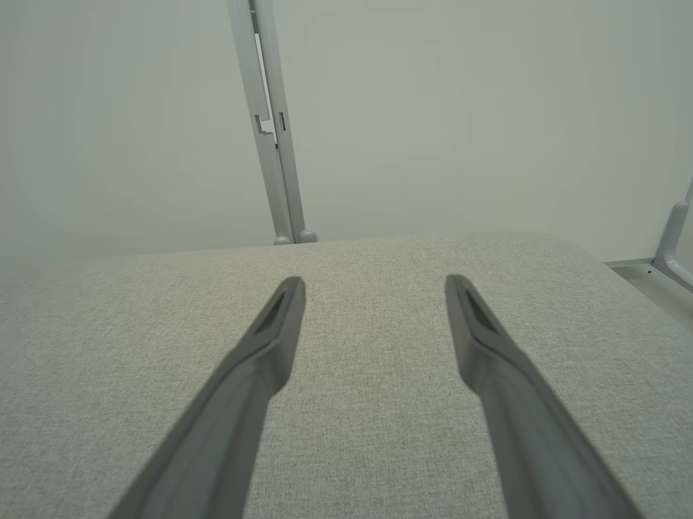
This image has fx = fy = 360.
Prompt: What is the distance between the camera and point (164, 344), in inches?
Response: 11.8 inches

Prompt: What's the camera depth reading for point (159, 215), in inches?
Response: 29.7 inches

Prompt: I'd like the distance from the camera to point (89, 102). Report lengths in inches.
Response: 25.6 inches

